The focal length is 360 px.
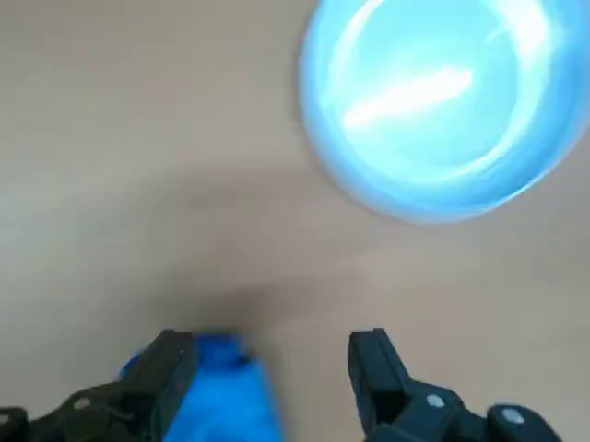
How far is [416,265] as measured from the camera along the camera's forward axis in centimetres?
29.1

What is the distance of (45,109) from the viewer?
0.26 meters

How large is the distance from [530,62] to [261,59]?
19.5cm

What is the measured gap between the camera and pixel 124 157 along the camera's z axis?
27.0 centimetres

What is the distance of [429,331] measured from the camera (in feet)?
0.99

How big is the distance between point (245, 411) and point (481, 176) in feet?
0.82

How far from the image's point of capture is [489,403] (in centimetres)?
31.7

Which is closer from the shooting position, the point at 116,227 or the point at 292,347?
the point at 116,227

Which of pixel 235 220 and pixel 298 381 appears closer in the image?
pixel 235 220

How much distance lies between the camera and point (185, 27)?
0.831 ft

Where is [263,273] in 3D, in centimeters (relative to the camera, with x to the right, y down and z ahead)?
(-2.8, 3.9, 28.9)

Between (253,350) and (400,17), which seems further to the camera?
(253,350)

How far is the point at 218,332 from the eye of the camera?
0.975 feet

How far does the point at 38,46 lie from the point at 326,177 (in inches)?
8.99

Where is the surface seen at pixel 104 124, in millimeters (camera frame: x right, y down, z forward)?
(-144, -75, 265)

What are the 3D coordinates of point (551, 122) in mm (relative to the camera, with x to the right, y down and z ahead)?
(184, -75, 256)

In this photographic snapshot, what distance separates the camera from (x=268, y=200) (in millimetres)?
278

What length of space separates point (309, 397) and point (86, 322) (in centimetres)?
20.0

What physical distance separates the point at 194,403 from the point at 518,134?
1.031 ft

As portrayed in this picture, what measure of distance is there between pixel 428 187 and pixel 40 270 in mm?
312

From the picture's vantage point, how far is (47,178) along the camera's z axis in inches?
10.67

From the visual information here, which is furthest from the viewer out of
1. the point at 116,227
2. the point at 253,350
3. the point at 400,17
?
the point at 253,350

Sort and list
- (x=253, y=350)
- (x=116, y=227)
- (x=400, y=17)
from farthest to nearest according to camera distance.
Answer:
(x=253, y=350) → (x=116, y=227) → (x=400, y=17)
